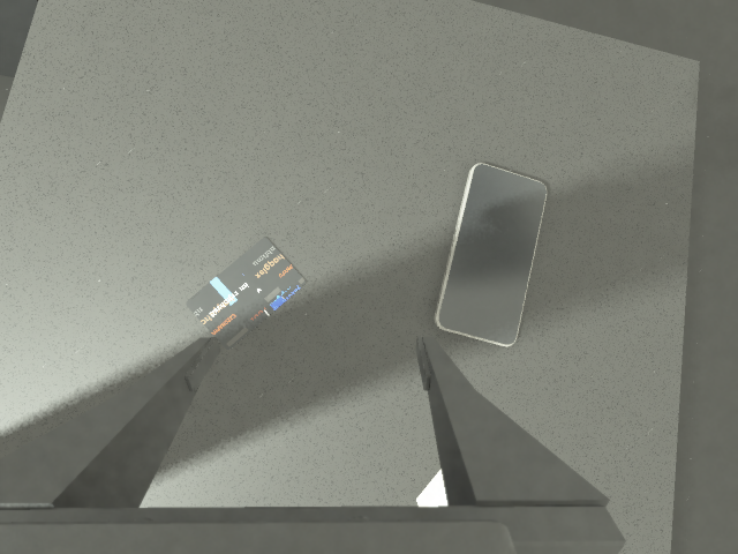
How far away does the card at (x=246, y=293) sit from the point where this was shot? Report lengths in centimetres.
Answer:
26.3
As seen in the photo, which lies farther from the camera: pixel (x=715, y=346) or the phone at (x=491, y=255)?
Answer:
pixel (x=715, y=346)
Tell me which of pixel (x=404, y=436) and pixel (x=705, y=376) is more distant from the lens.
Answer:
pixel (x=705, y=376)
Pixel (x=633, y=136) vs pixel (x=721, y=92): is the first one farther from the camera? True or false?
Answer:
false
camera to pixel (x=159, y=171) distance pls
Report lengths in centimetres.
Answer:
26.5
Is distance camera to pixel (x=730, y=151) smaller than 80 cm? True or false?
Answer:
false
